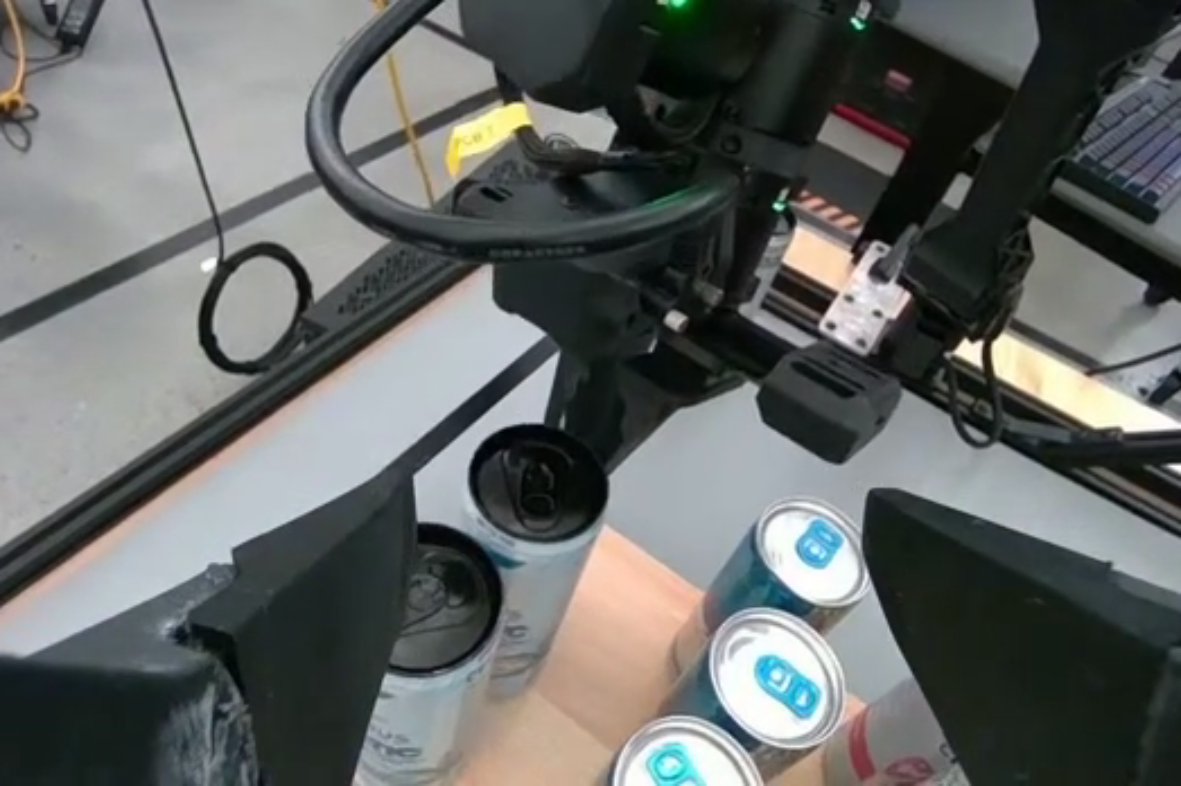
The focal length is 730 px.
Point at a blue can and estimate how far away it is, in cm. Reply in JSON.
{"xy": [759, 685], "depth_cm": 26.9}
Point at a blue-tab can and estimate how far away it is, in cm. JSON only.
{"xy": [795, 570], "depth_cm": 30.3}
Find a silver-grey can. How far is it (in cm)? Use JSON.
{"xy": [680, 753], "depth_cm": 25.0}
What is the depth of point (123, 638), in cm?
6.1
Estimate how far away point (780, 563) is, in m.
0.305
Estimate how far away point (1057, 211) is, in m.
0.890
